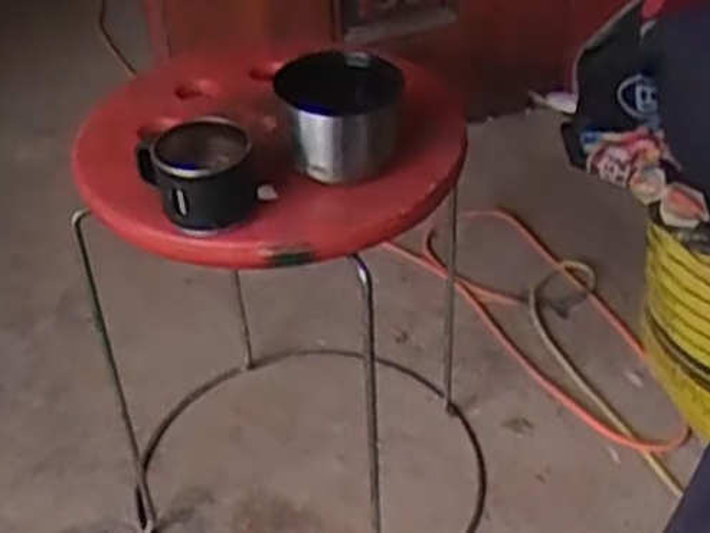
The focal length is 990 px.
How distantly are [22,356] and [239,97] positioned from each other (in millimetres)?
573

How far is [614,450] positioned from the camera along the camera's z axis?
43.17 inches

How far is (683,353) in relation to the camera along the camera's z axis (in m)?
0.976

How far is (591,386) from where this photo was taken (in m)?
1.196

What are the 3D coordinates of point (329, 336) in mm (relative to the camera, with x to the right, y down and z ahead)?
(-34, 92, 1309)

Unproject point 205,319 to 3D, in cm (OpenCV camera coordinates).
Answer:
(-19.1, 6.7, 126.2)

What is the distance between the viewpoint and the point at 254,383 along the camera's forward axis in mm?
1224

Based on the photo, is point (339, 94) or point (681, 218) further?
point (681, 218)

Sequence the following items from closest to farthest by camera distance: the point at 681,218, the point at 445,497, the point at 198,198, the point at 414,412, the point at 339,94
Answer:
1. the point at 198,198
2. the point at 339,94
3. the point at 681,218
4. the point at 445,497
5. the point at 414,412

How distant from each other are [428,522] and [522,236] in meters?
0.538

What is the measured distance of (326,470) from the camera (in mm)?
1095

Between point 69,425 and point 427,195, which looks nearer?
point 427,195

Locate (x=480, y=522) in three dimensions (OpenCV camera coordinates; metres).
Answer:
(0.129, 0.264, 1.027)

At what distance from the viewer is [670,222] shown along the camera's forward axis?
3.021 ft

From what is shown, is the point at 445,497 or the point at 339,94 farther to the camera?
the point at 445,497

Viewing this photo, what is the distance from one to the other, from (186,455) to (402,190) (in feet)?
1.693

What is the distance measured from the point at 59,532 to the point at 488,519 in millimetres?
457

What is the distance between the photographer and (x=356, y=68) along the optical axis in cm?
75.4

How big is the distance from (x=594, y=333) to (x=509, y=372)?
0.406 feet

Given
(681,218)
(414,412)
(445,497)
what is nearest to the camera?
(681,218)

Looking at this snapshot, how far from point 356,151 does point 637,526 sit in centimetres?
53.1

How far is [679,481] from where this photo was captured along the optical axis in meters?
1.061

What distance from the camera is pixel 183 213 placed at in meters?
0.683
